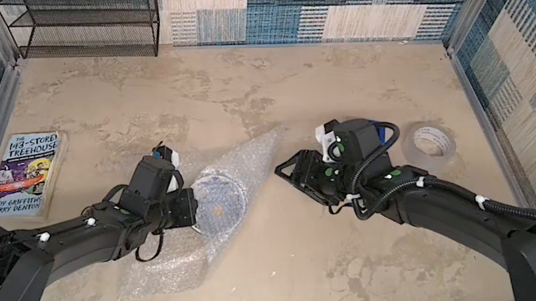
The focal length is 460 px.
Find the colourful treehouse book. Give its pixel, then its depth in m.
(27, 163), 0.992 m
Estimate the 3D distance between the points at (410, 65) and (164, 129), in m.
0.652
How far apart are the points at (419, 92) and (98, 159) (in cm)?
78.6
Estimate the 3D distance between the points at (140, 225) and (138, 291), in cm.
21.8
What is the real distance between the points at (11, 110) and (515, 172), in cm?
118.4
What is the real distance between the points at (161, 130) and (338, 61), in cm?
50.0
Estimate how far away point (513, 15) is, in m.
1.027
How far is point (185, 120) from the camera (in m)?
1.086
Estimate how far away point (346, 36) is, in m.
1.259
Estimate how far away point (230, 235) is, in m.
0.853
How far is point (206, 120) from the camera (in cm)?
109.6
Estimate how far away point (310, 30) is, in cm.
124.4
